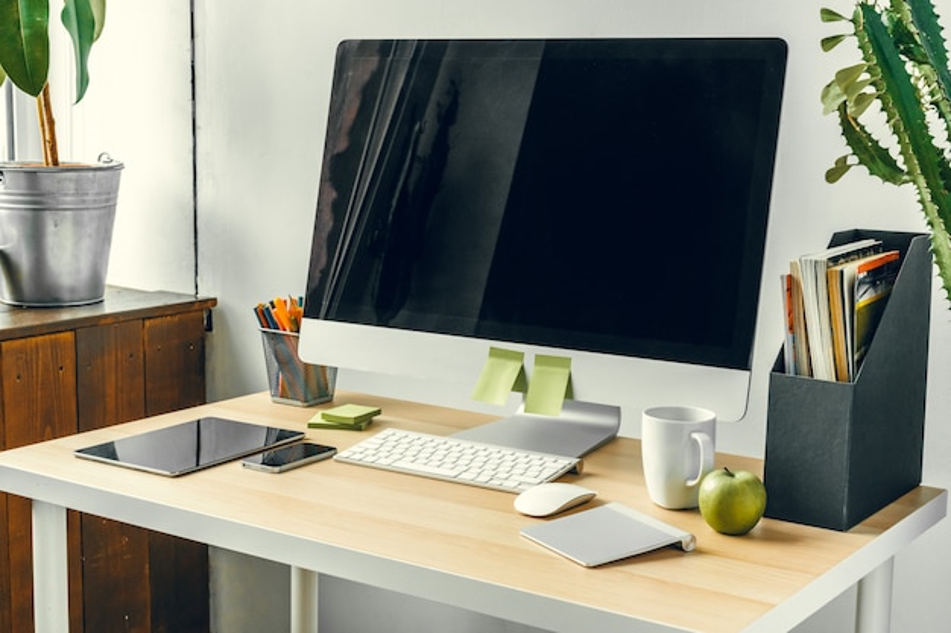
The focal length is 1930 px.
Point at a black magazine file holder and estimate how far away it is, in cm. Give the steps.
Position in the image: (856, 416)
Opposite edges: (807, 522), (925, 237)
Size in the image = √((925 − 807)² + (522 − 237)²) = 308 px
True size ≈ 34.0 cm
Distance from the camera = focal length × true size / size in the image = 1930 × 34.0 / 308 = 213.1 cm
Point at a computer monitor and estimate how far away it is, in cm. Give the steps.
Position in the image: (550, 211)
Opposite edges: (318, 220), (769, 202)
Size in the image = √((769 − 318)² + (220 − 202)²) = 451 px
True size ≈ 54.3 cm
Distance from the camera = focal length × true size / size in the image = 1930 × 54.3 / 451 = 232.4 cm
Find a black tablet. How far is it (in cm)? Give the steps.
Position in the image: (190, 445)
Opposite edges: (75, 454), (303, 433)
Size in the image = √((303 − 75)² + (454 − 433)²) = 229 px
True size ≈ 28.3 cm
Distance from the camera = focal length × true size / size in the image = 1930 × 28.3 / 229 = 238.5 cm
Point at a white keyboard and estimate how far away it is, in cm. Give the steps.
Position in the image: (456, 459)
Opposite edges: (338, 453), (578, 468)
Size in the image = √((578 − 338)² + (468 − 453)²) = 240 px
True size ≈ 28.7 cm
Distance from the camera = focal length × true size / size in the image = 1930 × 28.7 / 240 = 230.8 cm
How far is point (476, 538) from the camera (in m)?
2.060
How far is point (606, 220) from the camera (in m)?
2.286
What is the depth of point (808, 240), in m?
2.511
